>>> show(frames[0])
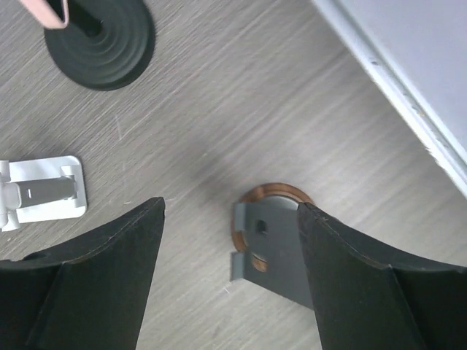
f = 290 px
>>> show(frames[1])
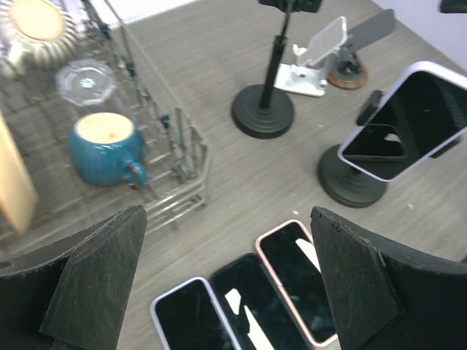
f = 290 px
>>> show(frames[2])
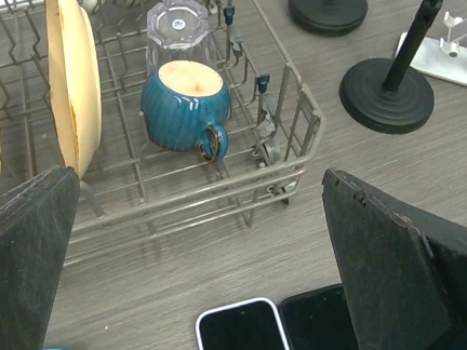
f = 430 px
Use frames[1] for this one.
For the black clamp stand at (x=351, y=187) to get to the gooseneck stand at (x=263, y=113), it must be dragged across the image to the left.
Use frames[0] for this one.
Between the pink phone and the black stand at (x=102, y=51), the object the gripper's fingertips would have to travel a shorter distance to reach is the pink phone.
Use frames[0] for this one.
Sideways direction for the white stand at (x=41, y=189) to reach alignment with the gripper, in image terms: right.
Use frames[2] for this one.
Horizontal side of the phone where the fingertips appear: left
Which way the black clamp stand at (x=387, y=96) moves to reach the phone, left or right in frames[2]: left.
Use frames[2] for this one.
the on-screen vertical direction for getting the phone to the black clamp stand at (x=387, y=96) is up
